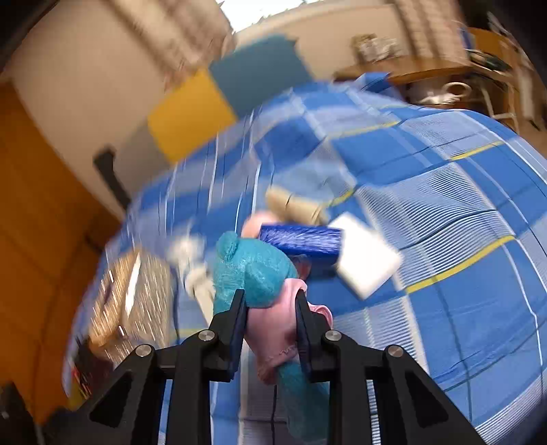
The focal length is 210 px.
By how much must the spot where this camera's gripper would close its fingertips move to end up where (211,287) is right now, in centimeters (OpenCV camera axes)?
(-7.7, 2.7, 13.5)

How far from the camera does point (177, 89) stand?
71.2 centimetres

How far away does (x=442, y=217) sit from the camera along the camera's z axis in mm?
183

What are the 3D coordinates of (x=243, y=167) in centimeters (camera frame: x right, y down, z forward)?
(-6.7, -18.9, 53.1)

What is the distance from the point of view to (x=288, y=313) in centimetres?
10.7

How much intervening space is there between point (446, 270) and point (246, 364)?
0.765 ft

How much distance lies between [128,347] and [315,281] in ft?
0.848

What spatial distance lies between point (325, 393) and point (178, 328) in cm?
26.0

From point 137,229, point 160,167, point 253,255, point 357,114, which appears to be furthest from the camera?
point 160,167

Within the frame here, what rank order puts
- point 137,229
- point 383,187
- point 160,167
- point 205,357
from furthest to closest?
point 160,167 → point 137,229 → point 383,187 → point 205,357

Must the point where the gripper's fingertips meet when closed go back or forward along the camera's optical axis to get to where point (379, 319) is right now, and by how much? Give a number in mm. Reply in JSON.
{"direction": "forward", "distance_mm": 39}

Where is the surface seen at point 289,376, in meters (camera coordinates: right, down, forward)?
(0.011, 0.072, 0.093)

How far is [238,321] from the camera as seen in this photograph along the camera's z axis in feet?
0.302

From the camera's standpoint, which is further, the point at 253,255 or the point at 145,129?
the point at 145,129

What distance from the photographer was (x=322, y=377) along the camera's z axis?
0.065 m

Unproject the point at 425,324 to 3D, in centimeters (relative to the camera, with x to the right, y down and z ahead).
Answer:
(14.2, 7.7, 13.9)

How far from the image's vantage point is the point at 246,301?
11.2 cm

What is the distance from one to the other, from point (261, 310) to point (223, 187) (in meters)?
0.514

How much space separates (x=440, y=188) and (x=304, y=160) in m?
0.264

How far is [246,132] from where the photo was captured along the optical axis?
2.033 ft

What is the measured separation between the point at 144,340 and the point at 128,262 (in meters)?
0.128

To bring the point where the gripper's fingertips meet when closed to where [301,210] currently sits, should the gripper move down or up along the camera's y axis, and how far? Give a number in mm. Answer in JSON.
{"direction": "up", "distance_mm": 72}

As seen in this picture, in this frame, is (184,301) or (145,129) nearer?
(184,301)

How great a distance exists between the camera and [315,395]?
8.4 centimetres

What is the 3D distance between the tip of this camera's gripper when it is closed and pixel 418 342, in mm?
142

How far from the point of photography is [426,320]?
14.1cm

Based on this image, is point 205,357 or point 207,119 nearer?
point 205,357
